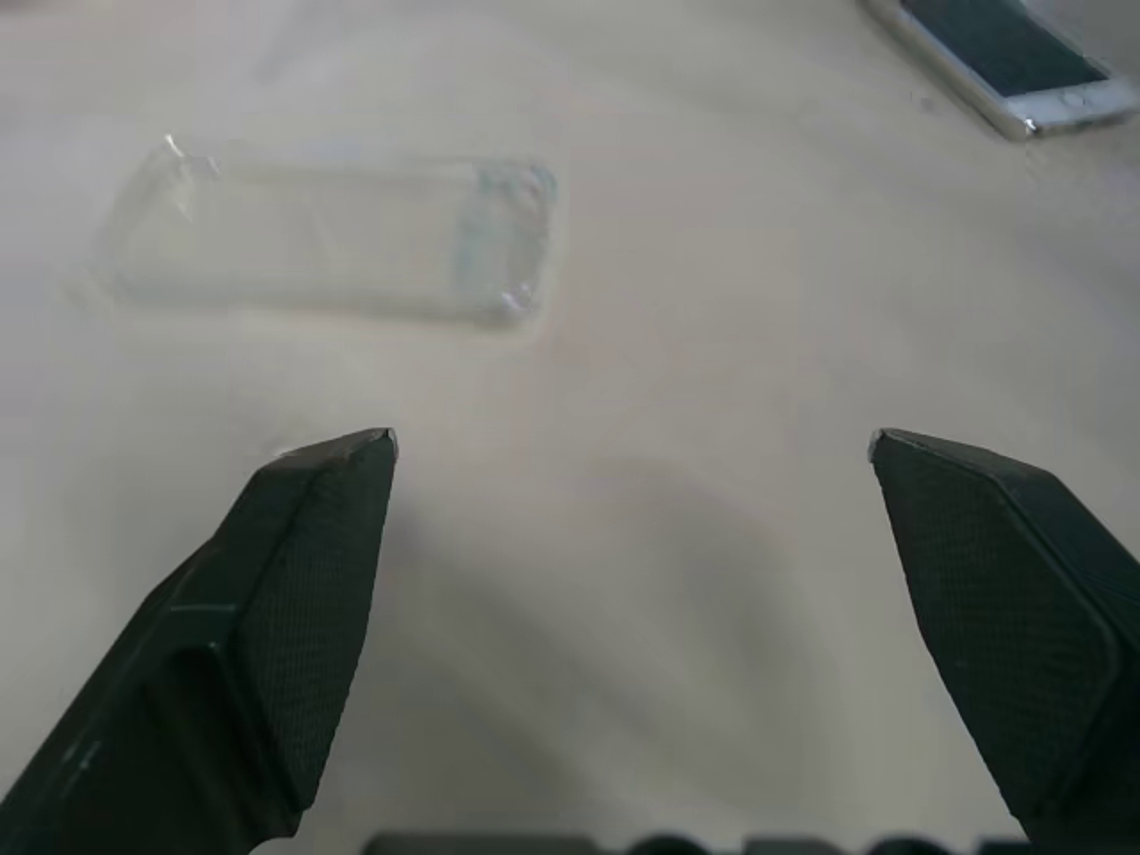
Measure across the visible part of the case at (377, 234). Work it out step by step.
Physical span ≈ 11.9 cm
Edge pixels: (107, 216), (548, 246)
Apparent span = √((548 − 107)² + (246 − 216)²) = 442 px
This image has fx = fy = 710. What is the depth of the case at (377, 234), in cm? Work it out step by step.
Depth = focal length × physical span ÷ apparent span = 710 × 11.9 ÷ 442 = 19.1 cm
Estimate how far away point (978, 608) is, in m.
0.075
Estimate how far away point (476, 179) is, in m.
0.202
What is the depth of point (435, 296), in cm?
17.6
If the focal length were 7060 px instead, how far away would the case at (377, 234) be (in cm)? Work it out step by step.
Depth = focal length × physical span ÷ apparent span = 7060 × 11.9 ÷ 442 = 190.1 cm
